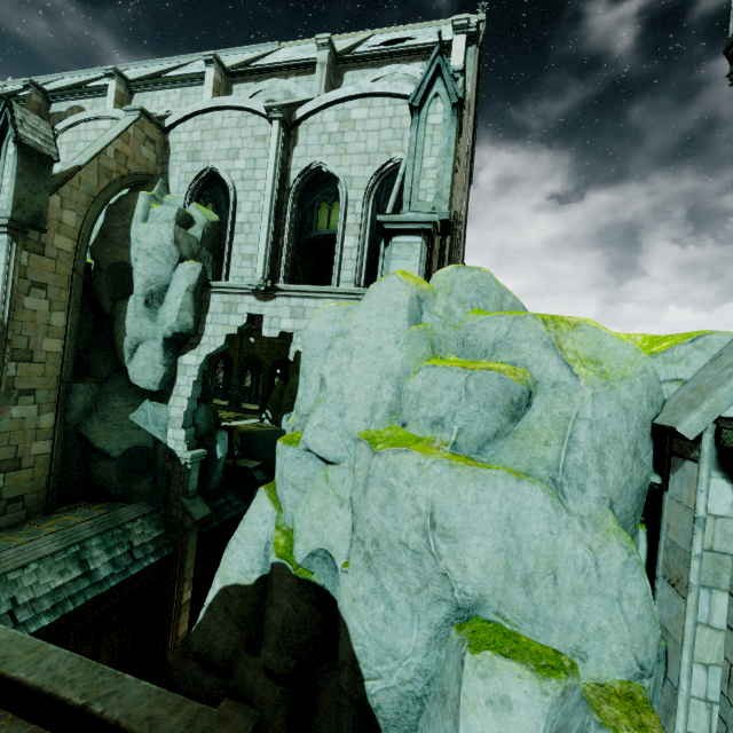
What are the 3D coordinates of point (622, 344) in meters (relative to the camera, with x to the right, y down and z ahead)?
(3.33, -0.29, 4.77)

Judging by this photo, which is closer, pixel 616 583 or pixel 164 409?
pixel 616 583

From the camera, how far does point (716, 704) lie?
3.92 m

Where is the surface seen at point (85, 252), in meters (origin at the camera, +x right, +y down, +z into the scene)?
(-9.52, -3.86, 12.41)

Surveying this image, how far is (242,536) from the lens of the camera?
7207 mm

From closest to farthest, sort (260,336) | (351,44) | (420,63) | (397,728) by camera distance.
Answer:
(397,728)
(420,63)
(351,44)
(260,336)

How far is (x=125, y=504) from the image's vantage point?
13508mm

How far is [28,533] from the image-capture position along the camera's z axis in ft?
35.6

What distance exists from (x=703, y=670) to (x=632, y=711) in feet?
3.49

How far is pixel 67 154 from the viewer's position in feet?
53.4

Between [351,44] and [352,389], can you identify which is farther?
[351,44]

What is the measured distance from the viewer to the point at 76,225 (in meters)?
12.1

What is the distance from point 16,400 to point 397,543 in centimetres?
1273

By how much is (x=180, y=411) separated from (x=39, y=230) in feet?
23.2

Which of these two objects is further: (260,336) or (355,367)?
(260,336)

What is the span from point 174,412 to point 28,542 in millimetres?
5382

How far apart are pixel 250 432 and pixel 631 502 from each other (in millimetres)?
20969

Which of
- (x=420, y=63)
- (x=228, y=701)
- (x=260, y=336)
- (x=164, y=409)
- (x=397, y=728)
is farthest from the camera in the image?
(x=260, y=336)

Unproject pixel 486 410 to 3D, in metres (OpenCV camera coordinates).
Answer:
(1.53, 0.56, 4.69)

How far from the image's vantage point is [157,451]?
1395 cm

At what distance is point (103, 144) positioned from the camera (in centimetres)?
1269

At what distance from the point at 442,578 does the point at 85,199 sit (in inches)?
605

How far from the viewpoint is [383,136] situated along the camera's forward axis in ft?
41.6
